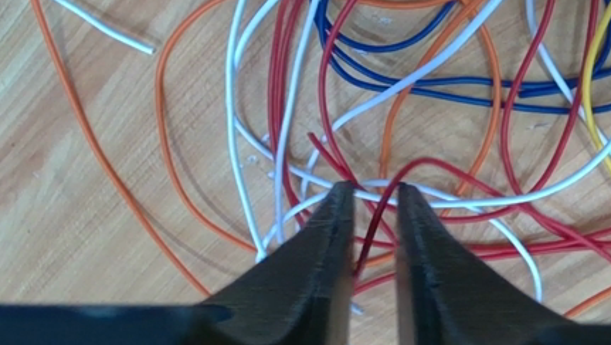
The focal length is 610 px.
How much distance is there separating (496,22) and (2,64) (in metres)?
0.15

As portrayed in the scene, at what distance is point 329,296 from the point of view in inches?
3.34

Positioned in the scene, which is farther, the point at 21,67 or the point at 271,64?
the point at 21,67

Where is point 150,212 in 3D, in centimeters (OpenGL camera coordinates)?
(-5.0, -1.3, -21.0)

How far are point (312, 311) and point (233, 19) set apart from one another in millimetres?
102

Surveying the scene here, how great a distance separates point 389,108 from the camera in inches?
6.90

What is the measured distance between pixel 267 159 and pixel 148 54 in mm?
48

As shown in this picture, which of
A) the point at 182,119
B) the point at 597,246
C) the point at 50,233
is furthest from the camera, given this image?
the point at 50,233

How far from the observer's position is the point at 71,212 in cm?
21.8

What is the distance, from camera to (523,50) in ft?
0.52

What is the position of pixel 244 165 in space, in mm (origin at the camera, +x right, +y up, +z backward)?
(-18, 3, -194)

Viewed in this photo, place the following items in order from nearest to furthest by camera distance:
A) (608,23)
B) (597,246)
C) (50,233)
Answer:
(608,23) < (597,246) < (50,233)

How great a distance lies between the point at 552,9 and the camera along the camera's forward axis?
5.59 inches

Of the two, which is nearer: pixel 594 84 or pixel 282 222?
pixel 594 84

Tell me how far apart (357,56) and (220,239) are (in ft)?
0.25

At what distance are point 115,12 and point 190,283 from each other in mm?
92

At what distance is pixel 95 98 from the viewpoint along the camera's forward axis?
199 millimetres

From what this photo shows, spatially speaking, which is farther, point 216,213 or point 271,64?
point 216,213

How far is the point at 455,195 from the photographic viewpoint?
7.00 inches

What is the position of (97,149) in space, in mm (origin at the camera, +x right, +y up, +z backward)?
(-66, 8, -205)

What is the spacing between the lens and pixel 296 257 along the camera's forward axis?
3.89 inches

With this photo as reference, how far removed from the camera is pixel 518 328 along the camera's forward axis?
6.8 cm

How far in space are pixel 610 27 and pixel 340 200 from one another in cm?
8.5
